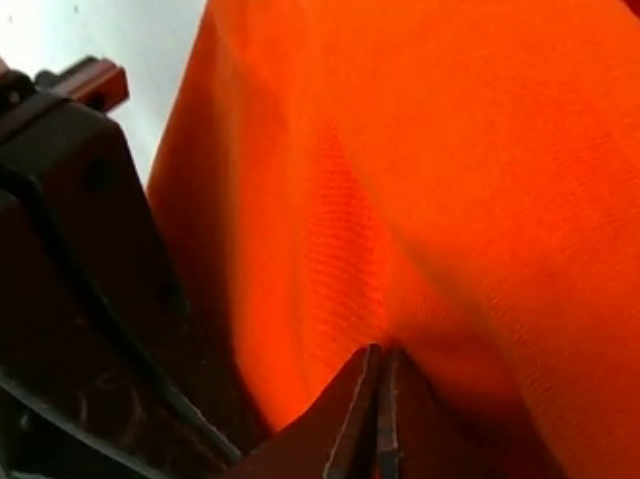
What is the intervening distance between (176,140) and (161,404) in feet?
0.23

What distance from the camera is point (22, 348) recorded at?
0.484 ft

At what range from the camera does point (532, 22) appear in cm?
9.7

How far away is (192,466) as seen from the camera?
0.17 metres

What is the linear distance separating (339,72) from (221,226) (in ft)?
0.27

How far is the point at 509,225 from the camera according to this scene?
0.09 meters

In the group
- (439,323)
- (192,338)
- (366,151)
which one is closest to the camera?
(366,151)

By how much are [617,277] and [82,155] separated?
10.7 centimetres

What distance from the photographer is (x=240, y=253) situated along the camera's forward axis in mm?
178

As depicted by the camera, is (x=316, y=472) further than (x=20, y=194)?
No

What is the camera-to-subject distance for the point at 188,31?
250 millimetres

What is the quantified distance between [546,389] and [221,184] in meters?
0.12

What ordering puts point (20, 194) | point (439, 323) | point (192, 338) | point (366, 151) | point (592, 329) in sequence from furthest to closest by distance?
point (192, 338)
point (20, 194)
point (439, 323)
point (366, 151)
point (592, 329)

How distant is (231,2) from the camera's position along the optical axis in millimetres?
182

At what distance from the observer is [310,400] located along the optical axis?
0.522 ft

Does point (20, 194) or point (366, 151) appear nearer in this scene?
point (366, 151)

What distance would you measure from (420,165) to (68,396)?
9.4cm

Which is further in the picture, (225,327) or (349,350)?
(225,327)

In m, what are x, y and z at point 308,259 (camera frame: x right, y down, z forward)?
(-0.002, 0.004, 0.152)

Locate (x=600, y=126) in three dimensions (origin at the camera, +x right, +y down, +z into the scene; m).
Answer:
(0.033, -0.013, 0.087)

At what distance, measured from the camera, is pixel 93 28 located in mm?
321

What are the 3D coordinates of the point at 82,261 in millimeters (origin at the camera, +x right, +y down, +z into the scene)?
(-46, 5, 155)
